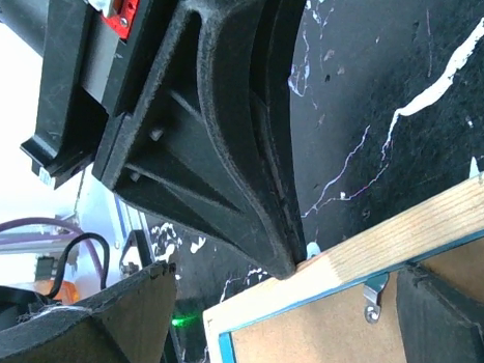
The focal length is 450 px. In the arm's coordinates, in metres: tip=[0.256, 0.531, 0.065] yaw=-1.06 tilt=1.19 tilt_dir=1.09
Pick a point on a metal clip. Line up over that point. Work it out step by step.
Metal clip: at (374, 285)
Where the gripper would land: (344, 266)
Error right in the picture ≈ 0.006 m
Error up in the picture ≈ -0.007 m
Picture right, in the arm's axes = (cos(yaw), sin(yaw)) = (cos(-1.06), sin(-1.06)) = (0.489, -0.872)
Picture up, in the arm's axes = (-sin(yaw), cos(yaw)) = (0.872, 0.489)
Move = error right · picture right + error up · picture up = 0.006 · (0.489, -0.872) + (-0.007) · (0.872, 0.489) = (-0.003, -0.009) m
Goal = tip + move = (0.256, 0.531) + (-0.003, -0.009) = (0.253, 0.522) m
Length of the move = √((-0.003)² + (-0.009)²) = 0.009 m
Lined up before moving (within 0.02 m)? 0.009 < 0.02, so yes
